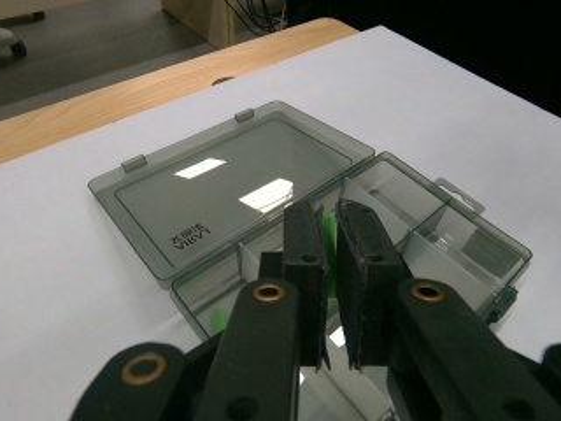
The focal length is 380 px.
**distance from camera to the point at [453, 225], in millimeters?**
280

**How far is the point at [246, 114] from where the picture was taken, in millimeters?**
375

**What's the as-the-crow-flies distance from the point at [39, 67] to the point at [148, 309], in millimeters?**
1642

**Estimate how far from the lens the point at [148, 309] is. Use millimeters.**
251

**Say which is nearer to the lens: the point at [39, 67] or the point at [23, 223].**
point at [23, 223]

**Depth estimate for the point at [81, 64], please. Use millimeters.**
1530

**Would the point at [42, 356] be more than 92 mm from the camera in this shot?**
Yes

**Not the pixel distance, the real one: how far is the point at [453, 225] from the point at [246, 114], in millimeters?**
215

